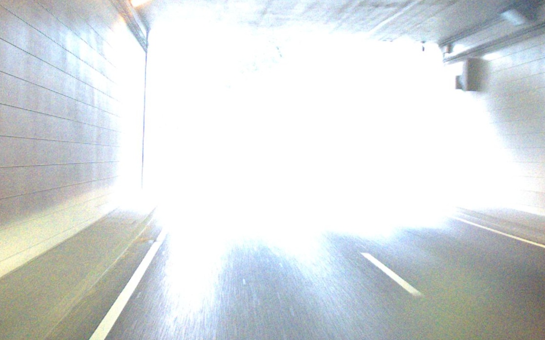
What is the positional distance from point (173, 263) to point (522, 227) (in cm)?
760

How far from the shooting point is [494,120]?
63.9 ft

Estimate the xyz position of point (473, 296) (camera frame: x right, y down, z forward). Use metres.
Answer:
(2.07, 1.25, 8.18)

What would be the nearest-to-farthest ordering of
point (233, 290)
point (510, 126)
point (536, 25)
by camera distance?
1. point (233, 290)
2. point (536, 25)
3. point (510, 126)

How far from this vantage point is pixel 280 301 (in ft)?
25.7

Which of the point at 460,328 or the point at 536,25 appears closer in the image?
the point at 460,328

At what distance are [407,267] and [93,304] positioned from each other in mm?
4266

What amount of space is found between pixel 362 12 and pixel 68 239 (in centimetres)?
1055

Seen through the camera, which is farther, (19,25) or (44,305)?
(19,25)

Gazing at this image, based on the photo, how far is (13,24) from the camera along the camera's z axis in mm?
7927

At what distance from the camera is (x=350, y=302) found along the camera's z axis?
7.83m

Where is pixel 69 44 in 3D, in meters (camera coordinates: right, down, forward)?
(-2.79, -1.64, 10.70)

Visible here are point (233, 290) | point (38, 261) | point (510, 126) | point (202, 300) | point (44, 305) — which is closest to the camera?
point (44, 305)

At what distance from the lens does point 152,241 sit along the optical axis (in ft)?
42.0

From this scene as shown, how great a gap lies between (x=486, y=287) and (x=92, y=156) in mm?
6928

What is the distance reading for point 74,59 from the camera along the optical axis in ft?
36.6

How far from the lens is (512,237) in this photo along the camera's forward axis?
13586 millimetres

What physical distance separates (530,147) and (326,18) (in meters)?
6.07

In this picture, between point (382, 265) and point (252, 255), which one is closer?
point (382, 265)

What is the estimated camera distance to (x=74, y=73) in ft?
36.7

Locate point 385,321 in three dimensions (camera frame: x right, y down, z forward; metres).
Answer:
(1.00, 1.29, 7.08)

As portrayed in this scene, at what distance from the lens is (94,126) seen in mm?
13085

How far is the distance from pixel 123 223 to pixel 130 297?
587cm
